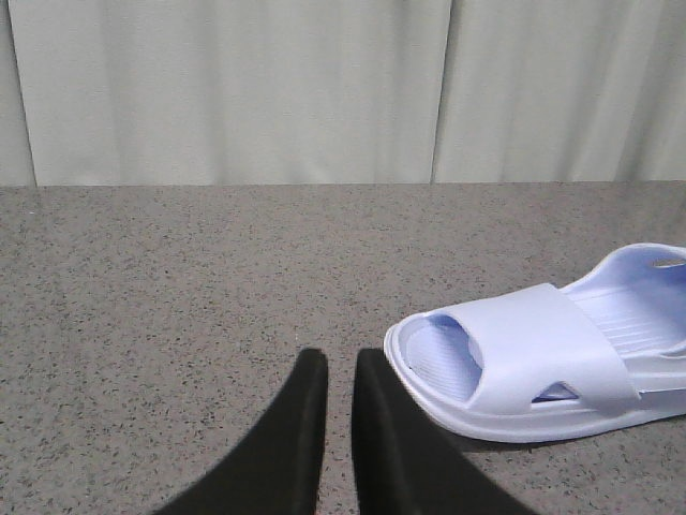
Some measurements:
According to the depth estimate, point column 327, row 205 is 564 millimetres from the camera.
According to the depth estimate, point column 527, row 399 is 273 millimetres from the camera.
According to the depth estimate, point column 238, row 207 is 542 millimetres from the camera.
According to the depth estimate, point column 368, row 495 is 89 millimetres from the camera.
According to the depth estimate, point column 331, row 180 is 617 millimetres from the camera.
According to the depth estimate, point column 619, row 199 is 649 millimetres from the camera.
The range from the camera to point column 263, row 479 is 67 millimetres.
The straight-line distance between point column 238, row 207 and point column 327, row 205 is 93 millimetres.
